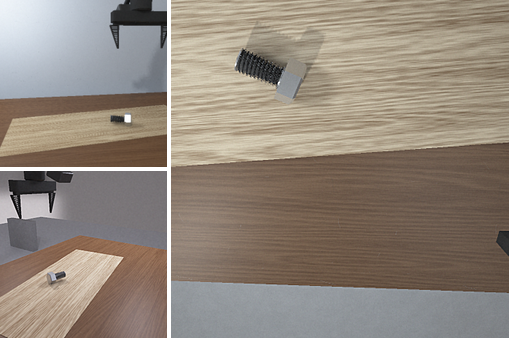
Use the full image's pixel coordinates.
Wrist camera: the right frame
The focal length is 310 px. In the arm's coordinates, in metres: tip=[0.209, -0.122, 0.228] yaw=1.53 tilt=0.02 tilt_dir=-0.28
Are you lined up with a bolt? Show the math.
Bolt: at (267, 72)
Where the gripper would land: (312, 100)
Gap right in the picture ≈ -0.037 m
Gap up in the picture ≈ 0.029 m
Picture right, in the arm's axes = (cos(yaw), sin(yaw)) = (cos(1.53), sin(1.53)) = (0.041, 0.999)
Picture up, in the arm's axes = (-sin(yaw), cos(yaw)) = (-0.999, 0.041)
Move = gap right * picture right + gap up * picture up = -0.037 * (0.041, 0.999) + 0.029 * (-0.999, 0.041) = (-0.030, -0.036) m
New position = tip + move = (0.209, -0.122) + (-0.030, -0.036) = (0.179, -0.158) m
Length of the move = sqrt((-0.030)^2 + (-0.036)^2) = 0.047 m
Lined up (within 0.02 m)? 0.047 >= 0.02, so no
